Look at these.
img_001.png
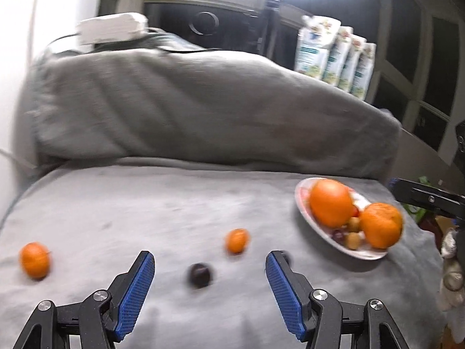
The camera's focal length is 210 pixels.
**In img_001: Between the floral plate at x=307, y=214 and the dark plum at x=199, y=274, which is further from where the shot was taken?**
floral plate

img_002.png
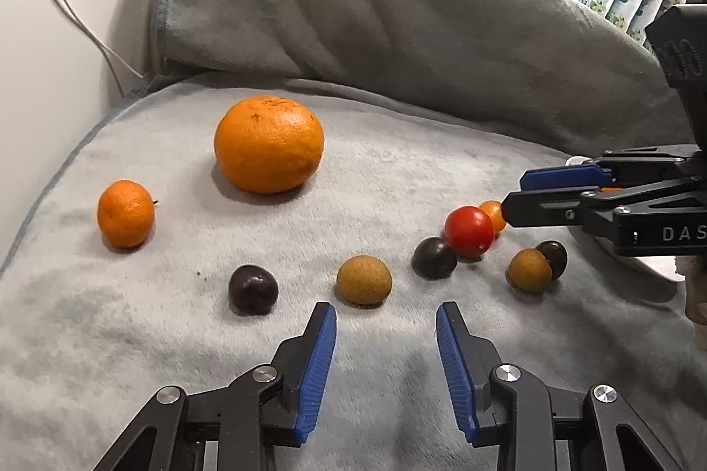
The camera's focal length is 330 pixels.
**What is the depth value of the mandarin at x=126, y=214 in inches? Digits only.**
5.3

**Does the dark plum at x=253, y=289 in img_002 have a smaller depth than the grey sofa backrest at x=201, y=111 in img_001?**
Yes

